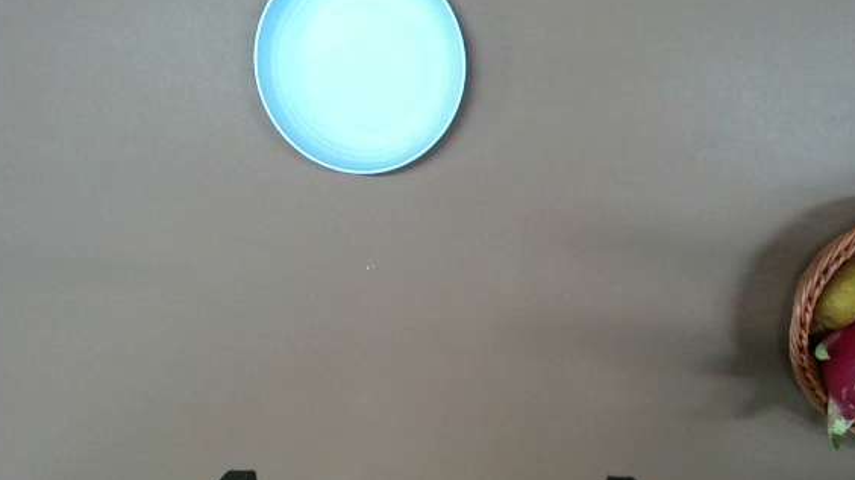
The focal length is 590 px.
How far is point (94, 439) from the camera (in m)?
0.670
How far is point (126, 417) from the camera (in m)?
0.662
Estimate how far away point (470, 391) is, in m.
0.650
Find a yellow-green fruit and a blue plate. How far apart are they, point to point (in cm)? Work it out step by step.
Yellow-green fruit: pixel (852, 288), depth ≈ 54.9 cm
Blue plate: pixel (361, 65), depth ≈ 55.7 cm
Gap across the image ≈ 51.0 cm
Depth gap = 55.7 - 54.9 = 0.8 cm
Total distance = √(gap across the image² + depth gap²) = √(51.0² + 0.8²) = 51.0 cm
